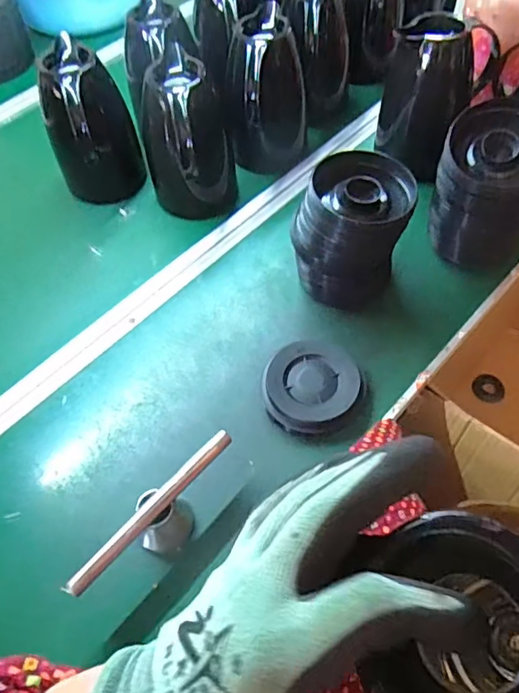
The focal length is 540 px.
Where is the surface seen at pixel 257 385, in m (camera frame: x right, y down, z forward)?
(-0.002, 0.048, 0.664)

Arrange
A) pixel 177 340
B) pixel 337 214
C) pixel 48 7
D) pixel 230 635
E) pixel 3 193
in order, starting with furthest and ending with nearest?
1. pixel 48 7
2. pixel 3 193
3. pixel 177 340
4. pixel 337 214
5. pixel 230 635

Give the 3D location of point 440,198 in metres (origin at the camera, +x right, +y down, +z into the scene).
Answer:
(0.240, -0.196, 0.713)

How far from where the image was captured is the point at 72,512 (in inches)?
23.17

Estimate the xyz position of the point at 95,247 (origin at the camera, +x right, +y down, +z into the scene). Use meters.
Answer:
(-0.249, -0.150, 0.817)

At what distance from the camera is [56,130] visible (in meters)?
0.777

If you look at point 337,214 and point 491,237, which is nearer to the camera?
point 337,214

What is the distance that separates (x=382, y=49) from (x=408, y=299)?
0.500 metres

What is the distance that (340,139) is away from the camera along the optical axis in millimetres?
911

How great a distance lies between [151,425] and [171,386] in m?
0.054

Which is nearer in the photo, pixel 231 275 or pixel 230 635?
pixel 230 635

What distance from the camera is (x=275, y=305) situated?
0.732 metres

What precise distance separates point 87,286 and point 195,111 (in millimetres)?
291

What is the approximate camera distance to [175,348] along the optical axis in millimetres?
689

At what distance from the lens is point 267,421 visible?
2.110ft

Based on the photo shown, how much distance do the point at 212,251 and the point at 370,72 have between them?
0.474m

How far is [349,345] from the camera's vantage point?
2.278 feet

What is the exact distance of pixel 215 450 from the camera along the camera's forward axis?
556mm

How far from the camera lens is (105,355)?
27.57 inches

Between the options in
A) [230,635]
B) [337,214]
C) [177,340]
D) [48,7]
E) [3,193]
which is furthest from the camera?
[48,7]

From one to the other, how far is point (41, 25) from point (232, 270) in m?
0.793

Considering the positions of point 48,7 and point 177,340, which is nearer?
point 177,340

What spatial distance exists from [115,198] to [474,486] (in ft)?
2.154
